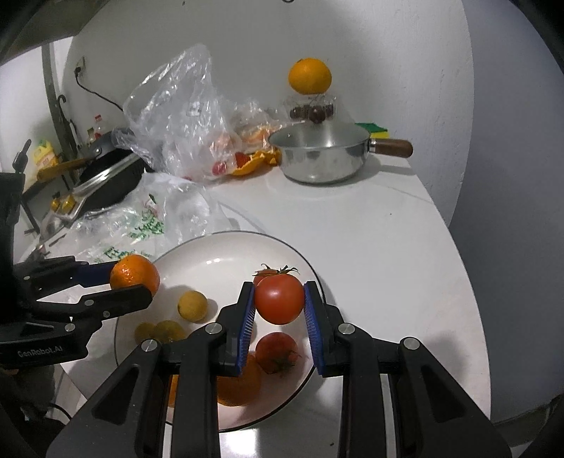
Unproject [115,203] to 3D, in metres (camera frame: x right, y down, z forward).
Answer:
(-0.404, -0.066, 0.424)

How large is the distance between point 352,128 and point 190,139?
0.287 m

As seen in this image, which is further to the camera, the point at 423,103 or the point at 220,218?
the point at 423,103

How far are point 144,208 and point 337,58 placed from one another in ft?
1.849

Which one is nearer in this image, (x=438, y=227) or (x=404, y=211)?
(x=438, y=227)

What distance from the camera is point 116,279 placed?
0.128m

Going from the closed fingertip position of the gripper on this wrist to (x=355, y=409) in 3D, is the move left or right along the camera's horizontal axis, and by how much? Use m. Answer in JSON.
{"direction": "right", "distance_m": 0.020}

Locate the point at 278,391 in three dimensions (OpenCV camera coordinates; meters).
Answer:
(0.000, 0.093, 0.100)

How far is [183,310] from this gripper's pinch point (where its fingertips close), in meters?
0.085

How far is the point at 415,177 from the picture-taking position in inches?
11.98

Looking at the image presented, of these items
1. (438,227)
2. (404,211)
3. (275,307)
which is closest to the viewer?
(275,307)

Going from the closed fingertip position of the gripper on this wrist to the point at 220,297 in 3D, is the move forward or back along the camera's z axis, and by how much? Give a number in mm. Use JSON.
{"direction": "forward", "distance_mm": 54}

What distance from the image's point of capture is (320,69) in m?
0.358

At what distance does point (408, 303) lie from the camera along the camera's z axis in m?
0.152

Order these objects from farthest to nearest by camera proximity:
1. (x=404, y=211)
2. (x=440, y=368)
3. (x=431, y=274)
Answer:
(x=404, y=211) → (x=431, y=274) → (x=440, y=368)

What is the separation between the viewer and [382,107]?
0.469 metres

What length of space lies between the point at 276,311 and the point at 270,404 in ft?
0.188

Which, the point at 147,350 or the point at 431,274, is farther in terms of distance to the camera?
the point at 431,274

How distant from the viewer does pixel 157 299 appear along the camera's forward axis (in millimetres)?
181

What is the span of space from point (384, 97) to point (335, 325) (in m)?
0.594

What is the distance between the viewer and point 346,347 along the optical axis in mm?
71

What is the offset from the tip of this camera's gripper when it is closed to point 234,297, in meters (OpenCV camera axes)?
(-0.040, 0.022, 0.053)

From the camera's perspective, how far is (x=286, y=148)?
0.297 metres

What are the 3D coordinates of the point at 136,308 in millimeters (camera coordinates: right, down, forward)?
(-98, 54, 121)

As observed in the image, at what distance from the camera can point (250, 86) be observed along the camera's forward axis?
51.3 cm

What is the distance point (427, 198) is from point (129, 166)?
0.605m

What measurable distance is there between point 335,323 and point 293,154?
0.259m
